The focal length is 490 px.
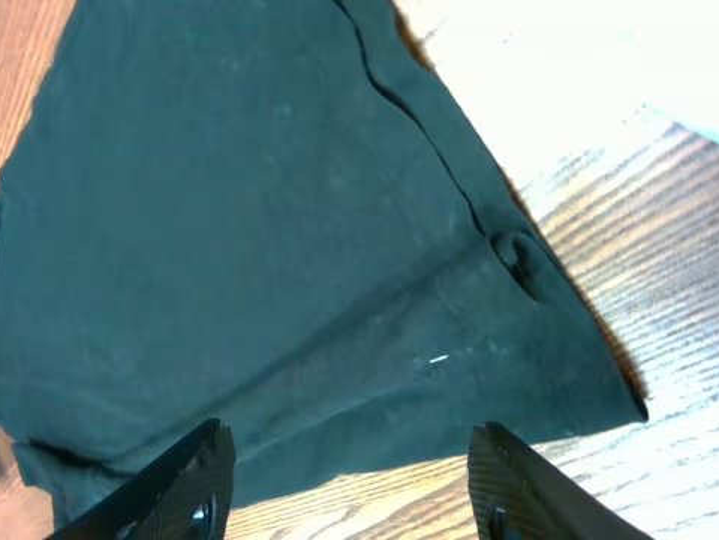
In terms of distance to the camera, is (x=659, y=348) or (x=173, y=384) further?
(x=173, y=384)

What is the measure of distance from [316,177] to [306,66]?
1.71 inches

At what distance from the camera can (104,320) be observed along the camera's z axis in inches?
12.89

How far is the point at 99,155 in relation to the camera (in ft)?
0.886

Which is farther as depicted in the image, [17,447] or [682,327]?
[17,447]

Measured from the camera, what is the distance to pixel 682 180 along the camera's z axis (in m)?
0.143

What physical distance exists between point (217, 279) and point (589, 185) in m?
0.182

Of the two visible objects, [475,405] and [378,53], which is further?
[475,405]

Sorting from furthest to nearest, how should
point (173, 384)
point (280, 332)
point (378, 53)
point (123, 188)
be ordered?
point (173, 384)
point (123, 188)
point (280, 332)
point (378, 53)

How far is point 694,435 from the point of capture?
0.165m

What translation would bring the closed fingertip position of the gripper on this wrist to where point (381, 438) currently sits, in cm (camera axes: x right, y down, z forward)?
(1.3, 4.7, 14.1)

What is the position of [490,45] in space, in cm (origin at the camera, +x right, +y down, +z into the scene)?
(4.2, -7.2, 15.5)

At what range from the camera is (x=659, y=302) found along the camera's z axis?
6.17 inches

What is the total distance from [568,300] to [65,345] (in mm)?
360

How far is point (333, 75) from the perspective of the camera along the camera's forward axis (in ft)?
0.605

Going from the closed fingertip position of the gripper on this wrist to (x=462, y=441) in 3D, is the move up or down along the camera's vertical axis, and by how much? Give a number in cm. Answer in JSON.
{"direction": "down", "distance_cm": 4.0}

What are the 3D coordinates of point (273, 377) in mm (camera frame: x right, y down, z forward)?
(-46, 57, 260)

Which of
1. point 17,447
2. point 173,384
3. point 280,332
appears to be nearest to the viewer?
point 280,332

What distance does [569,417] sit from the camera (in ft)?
0.602

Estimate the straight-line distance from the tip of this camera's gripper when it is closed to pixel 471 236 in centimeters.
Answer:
10.5

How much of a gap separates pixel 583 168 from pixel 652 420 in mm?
92

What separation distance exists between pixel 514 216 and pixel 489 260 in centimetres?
1.8

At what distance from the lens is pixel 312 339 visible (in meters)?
0.237

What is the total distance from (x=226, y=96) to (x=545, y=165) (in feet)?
0.453

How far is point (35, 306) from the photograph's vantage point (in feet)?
1.205

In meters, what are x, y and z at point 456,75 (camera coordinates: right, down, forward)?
(0.033, -0.065, 0.164)

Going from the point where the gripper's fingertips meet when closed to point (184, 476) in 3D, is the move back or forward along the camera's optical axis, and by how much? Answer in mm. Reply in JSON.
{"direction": "back", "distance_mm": 25}
